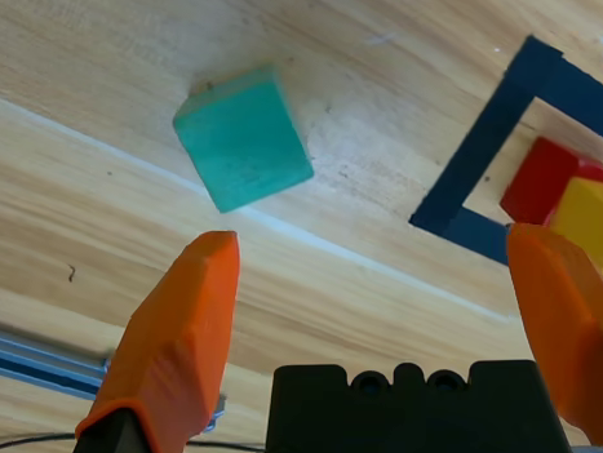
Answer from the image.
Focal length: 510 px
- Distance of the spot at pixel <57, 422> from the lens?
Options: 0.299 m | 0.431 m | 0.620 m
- 0.299 m
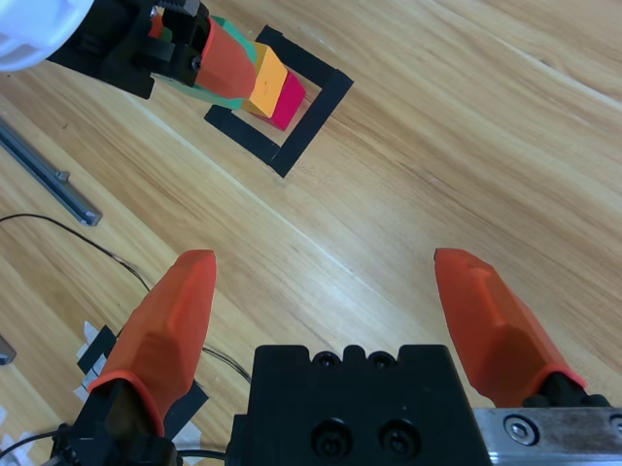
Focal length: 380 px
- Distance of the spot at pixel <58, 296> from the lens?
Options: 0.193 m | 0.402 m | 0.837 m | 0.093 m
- 0.402 m
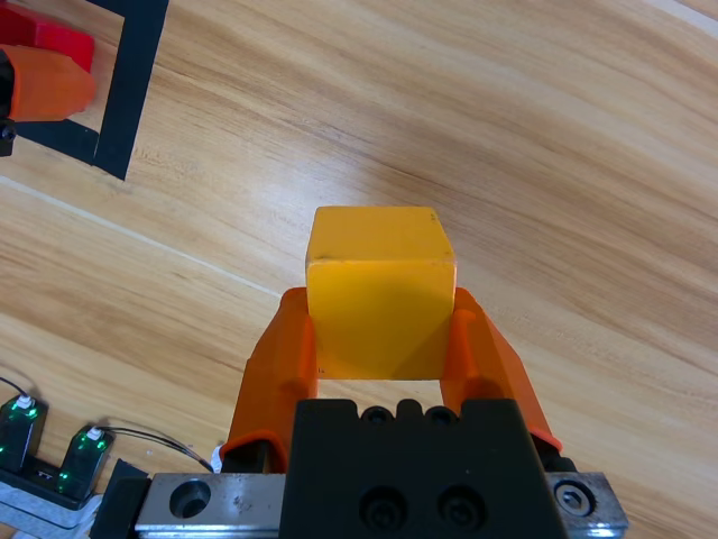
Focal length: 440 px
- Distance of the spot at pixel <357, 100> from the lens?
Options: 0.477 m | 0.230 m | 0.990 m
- 0.230 m
